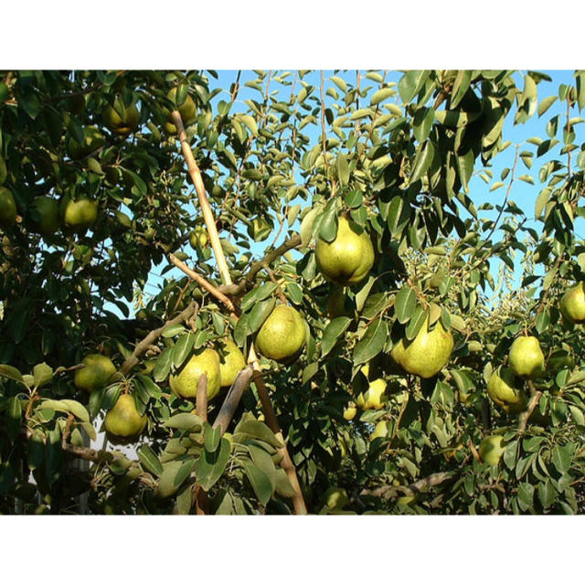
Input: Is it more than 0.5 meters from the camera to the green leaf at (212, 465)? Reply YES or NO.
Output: YES
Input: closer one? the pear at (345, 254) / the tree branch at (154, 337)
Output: the pear
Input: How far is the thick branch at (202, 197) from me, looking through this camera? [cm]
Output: about 141.6 centimeters
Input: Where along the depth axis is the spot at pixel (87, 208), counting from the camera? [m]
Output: about 1.665 meters
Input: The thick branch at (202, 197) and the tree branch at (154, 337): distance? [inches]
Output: about 10.5 inches
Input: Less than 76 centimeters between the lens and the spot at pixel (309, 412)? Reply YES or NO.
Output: NO
